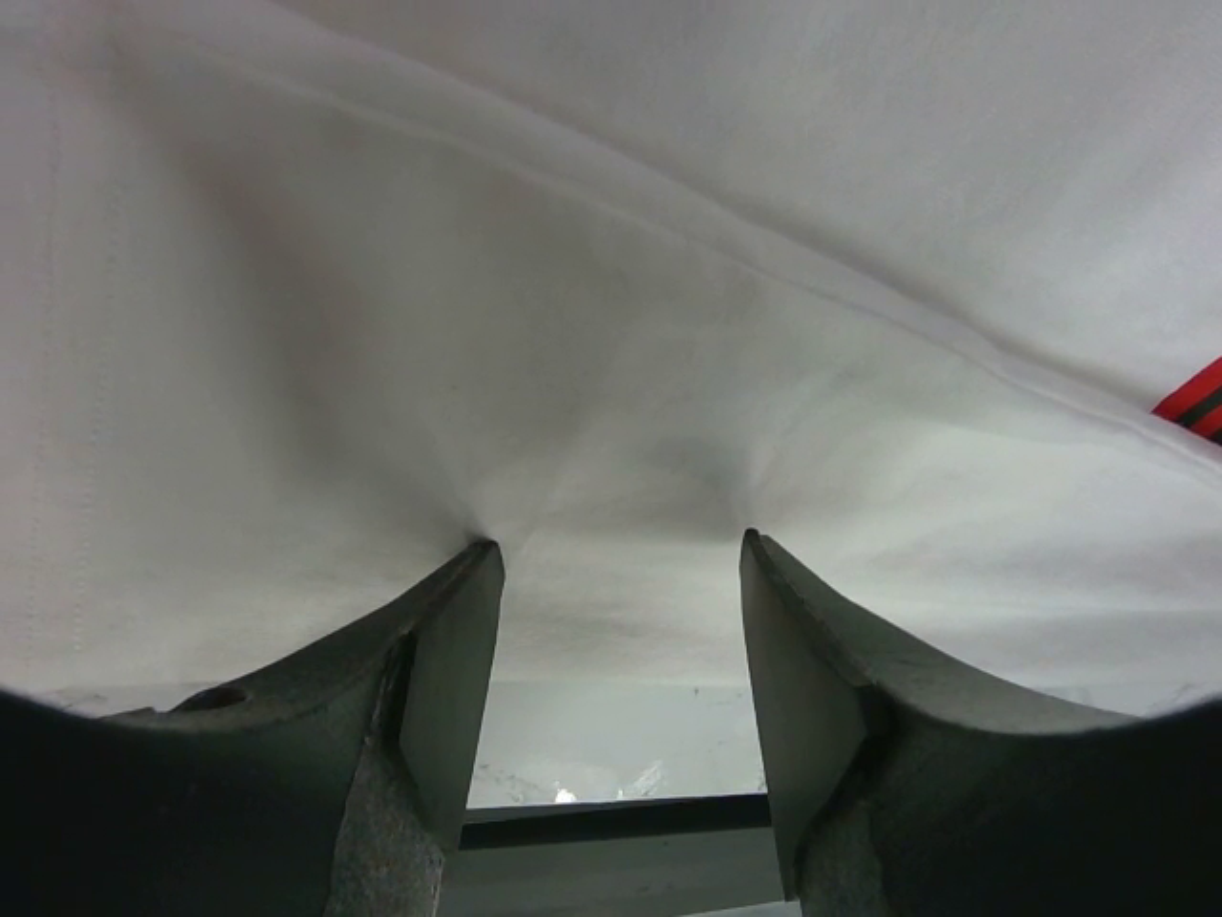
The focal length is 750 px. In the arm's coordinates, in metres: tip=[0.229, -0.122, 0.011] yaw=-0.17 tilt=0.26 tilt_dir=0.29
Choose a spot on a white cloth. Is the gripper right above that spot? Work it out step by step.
White cloth: at (604, 287)
Where the gripper would land: (607, 535)
Gap right in the image ≈ 0.000 m
Gap up in the image ≈ 0.059 m
Image right, in the arm's axes = (cos(yaw), sin(yaw)) = (cos(-0.17), sin(-0.17)) = (0.986, -0.169)
Image up, in the arm's axes = (-sin(yaw), cos(yaw)) = (0.169, 0.986)
Move = gap right * image right + gap up * image up = 0.000 * (0.986, -0.169) + 0.059 * (0.169, 0.986) = (0.010, 0.058) m
Goal = tip + move = (0.229, -0.122) + (0.010, 0.058) = (0.239, -0.064) m
Distance to move = sqrt(0.010^2 + 0.058^2) = 0.059 m
Lined up (within 0.02 m)? 0.059 >= 0.02, so no
